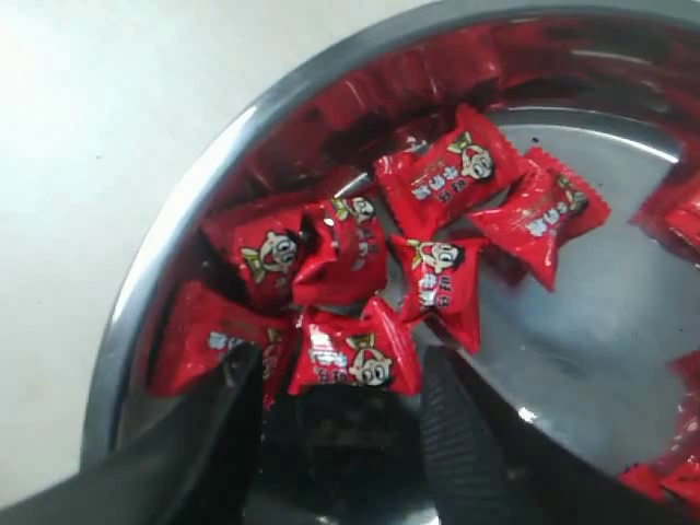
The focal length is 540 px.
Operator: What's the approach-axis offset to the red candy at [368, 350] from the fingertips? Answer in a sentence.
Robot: Measured along the approach axis, the fingertips are short of the red candy at [368, 350] by 26 mm.
